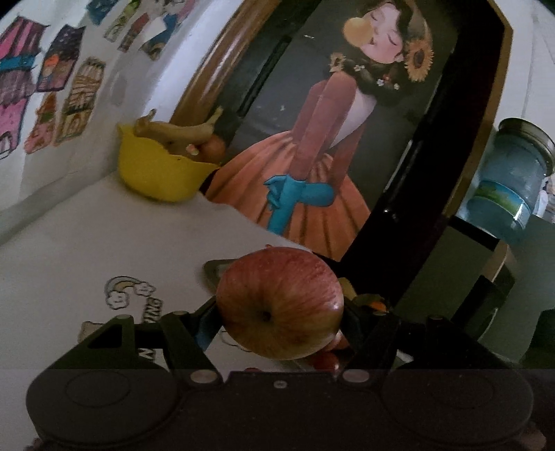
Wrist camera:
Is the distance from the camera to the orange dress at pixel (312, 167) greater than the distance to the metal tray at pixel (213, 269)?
Yes

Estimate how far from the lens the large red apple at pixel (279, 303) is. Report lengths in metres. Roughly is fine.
Somewhere near 0.11 metres.

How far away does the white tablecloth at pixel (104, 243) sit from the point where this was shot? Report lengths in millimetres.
Its depth is about 246 millimetres.

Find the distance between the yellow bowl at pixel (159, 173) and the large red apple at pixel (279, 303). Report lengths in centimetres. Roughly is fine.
That's roughly 36 centimetres.

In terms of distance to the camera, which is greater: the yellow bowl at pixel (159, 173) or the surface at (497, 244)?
The surface at (497, 244) is more distant.

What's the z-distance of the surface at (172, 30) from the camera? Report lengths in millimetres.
337 millimetres or so.

